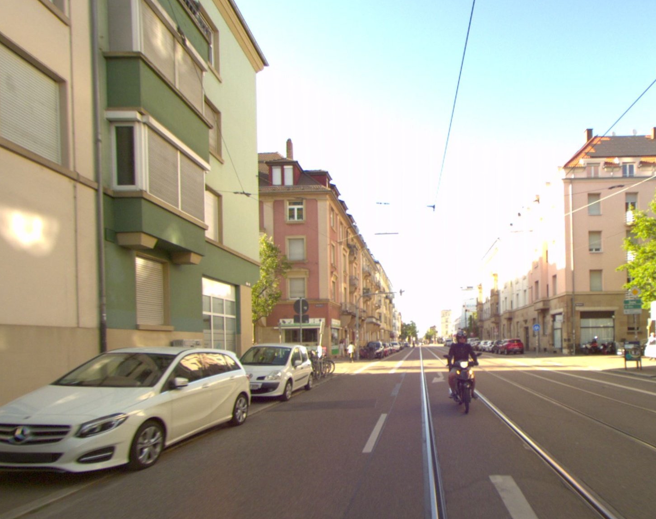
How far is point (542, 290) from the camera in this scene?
35.7 metres

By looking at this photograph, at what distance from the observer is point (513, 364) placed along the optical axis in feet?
68.4

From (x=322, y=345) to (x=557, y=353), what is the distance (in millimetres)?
19802

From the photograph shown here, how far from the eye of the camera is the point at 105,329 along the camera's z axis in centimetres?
1133

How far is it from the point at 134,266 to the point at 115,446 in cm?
838

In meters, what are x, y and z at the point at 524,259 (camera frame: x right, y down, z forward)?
(23.05, -0.40, 45.16)

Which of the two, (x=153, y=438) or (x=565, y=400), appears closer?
(x=153, y=438)

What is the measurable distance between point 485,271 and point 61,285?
72022mm

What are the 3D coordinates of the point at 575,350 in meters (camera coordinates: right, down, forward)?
(20.43, 7.11, 29.85)

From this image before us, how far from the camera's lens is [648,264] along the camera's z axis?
25.3 m

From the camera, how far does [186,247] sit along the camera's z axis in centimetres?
1375

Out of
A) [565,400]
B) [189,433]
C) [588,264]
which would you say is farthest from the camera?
[588,264]

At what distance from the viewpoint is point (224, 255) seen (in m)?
17.8

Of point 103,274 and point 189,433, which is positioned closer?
point 189,433

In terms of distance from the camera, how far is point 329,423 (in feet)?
27.4

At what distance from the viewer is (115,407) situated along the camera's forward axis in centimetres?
573

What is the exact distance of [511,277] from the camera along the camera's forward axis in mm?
50918

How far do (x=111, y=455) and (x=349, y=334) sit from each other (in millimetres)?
37701

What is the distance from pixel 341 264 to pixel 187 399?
34426 mm

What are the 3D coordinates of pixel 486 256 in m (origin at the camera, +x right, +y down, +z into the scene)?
(30.43, -0.92, 75.48)

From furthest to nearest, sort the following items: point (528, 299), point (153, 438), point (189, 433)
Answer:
1. point (528, 299)
2. point (189, 433)
3. point (153, 438)

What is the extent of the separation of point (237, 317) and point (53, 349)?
353 inches
